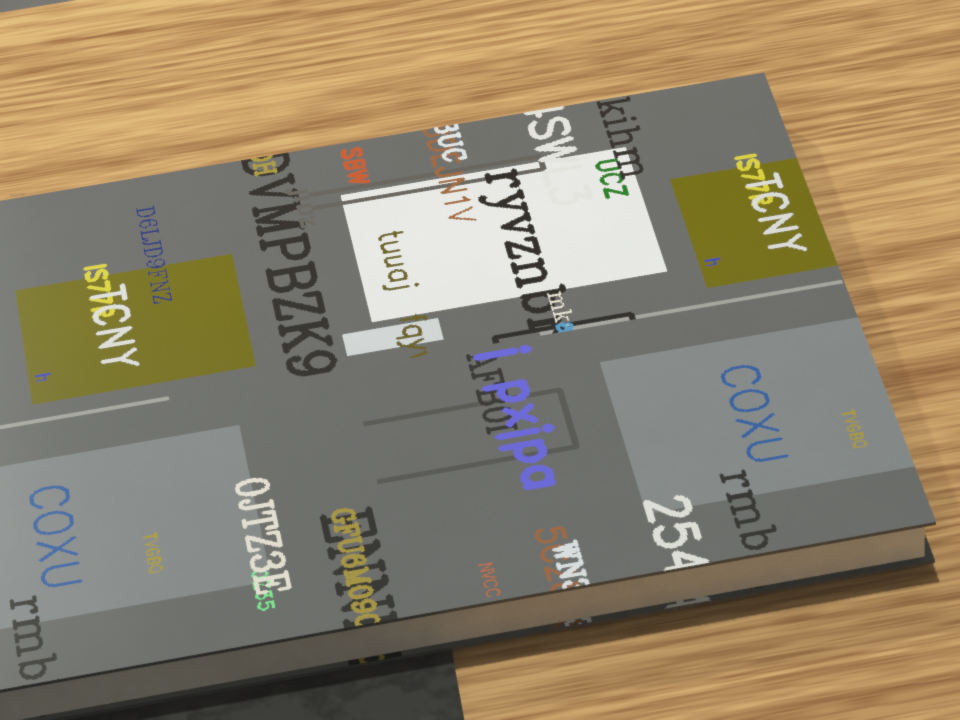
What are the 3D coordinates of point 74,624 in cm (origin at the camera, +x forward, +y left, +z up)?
(83.4, 8.6, -5.6)

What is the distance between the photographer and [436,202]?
926 mm

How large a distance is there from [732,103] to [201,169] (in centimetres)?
12.9

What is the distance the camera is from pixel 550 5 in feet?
3.283

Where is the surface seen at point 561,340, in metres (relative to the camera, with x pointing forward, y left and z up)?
(0.889, -0.019, 0.004)

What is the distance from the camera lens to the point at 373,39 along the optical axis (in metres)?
0.995

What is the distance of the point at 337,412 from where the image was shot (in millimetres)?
876

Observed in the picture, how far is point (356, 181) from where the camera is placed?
3.062 ft

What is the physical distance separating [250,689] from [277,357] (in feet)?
0.296

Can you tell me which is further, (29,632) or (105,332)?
(105,332)

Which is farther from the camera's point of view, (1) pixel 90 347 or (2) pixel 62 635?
(1) pixel 90 347

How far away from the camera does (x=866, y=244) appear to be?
0.928 meters

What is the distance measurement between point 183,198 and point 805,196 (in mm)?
148

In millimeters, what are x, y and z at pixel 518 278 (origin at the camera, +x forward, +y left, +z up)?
(905, -9, 19)

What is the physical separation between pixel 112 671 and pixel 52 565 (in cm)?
3.5

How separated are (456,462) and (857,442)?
0.088 metres

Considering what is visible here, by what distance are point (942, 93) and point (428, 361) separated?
0.163m

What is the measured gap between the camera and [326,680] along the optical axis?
0.836 meters

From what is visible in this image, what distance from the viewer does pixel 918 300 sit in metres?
0.913

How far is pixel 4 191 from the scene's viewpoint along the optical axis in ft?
3.153

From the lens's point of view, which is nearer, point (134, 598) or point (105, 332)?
point (134, 598)
